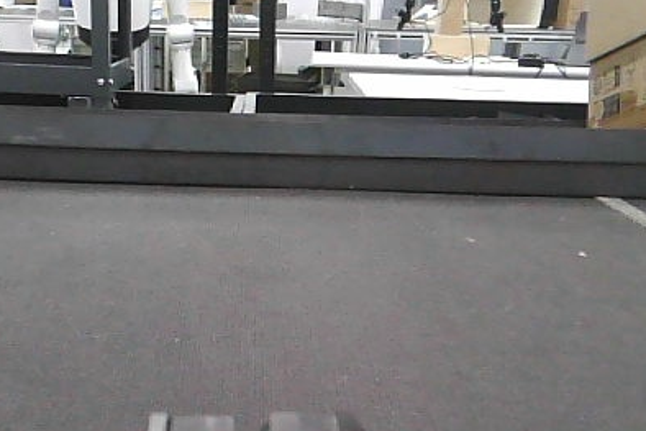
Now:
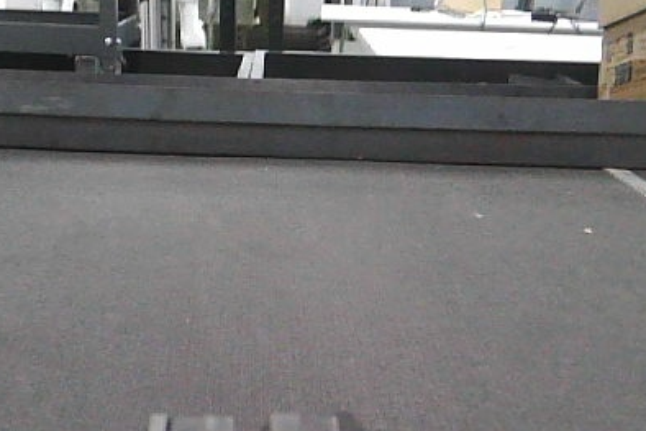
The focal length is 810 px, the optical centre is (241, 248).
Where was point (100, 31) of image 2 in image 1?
[93, 73]
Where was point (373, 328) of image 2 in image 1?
[367, 346]
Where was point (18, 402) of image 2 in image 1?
[0, 418]
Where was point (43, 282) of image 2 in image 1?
[29, 304]
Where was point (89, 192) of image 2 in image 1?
[78, 219]
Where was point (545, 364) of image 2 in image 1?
[544, 380]
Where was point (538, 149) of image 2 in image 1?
[530, 178]
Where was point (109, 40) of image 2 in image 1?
[101, 80]
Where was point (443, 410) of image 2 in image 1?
[441, 424]
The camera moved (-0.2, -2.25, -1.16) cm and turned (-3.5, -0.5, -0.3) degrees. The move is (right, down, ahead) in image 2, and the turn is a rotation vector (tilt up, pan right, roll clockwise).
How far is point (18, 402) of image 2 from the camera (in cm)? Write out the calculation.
In image 1: (0, 418)
Lens distortion: small
Corrected for the turn = (0, 418) rotated by (3.5, 0.5, 0.3) degrees = (9, 365)
Disparity in y = 365 − 402 = -37 px
Pixels from centre = 365 − 248 = 117 px
Depth = (focal length × move down − pixels from centre × move ahead) ÷ disparity = (810 × (-2.25) − 117 × (-1.16)) ÷ (-37) = (-1822.5 − (-135.72)) ÷ (-37) = -1686.78 ÷ (-37) = 45.6 cm
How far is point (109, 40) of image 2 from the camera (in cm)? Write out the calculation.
In image 1: (101, 80)
Lens distortion: small
Corrected for the turn = (101, 80) rotated by (3.5, 0.5, 0.3) degrees = (107, 27)
Disparity in y = 27 − 40 = -13 px
Pixels from centre = 27 − 248 = -221 px
Depth = (focal length × move down − pixels from centre × move ahead) ÷ disparity = (810 × (-2.25) − (-221) × (-1.16)) ÷ (-13) = (-1822.5 − 256.36) ÷ (-13) = -2078.86 ÷ (-13) = 159.9 cm
